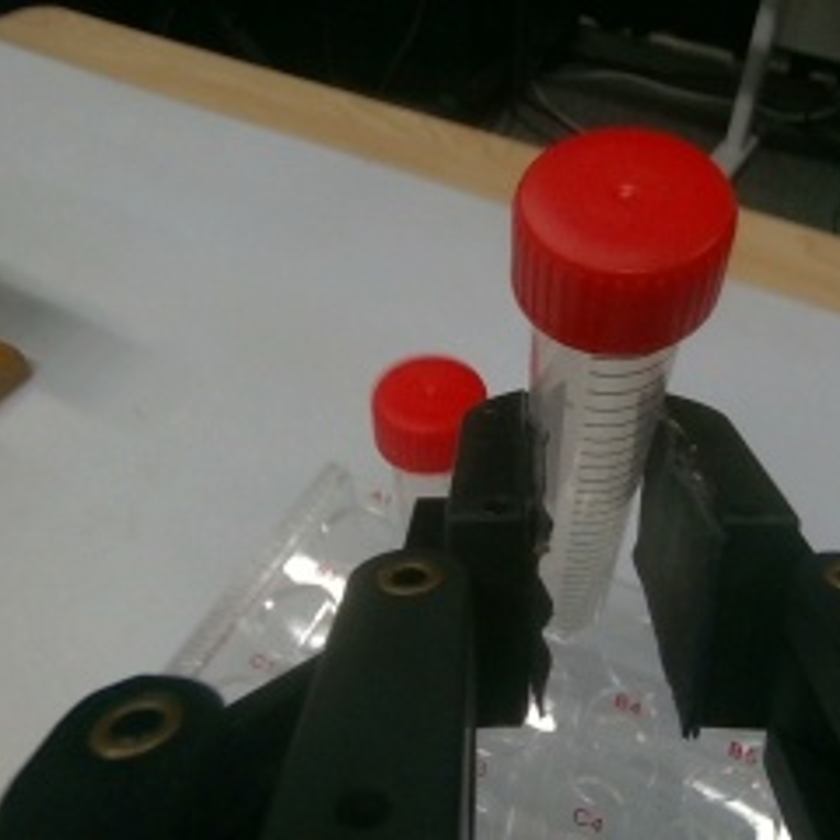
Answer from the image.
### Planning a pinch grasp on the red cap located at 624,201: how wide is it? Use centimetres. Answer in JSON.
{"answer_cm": 1.6}

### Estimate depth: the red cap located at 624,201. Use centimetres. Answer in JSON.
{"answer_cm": 5.7}

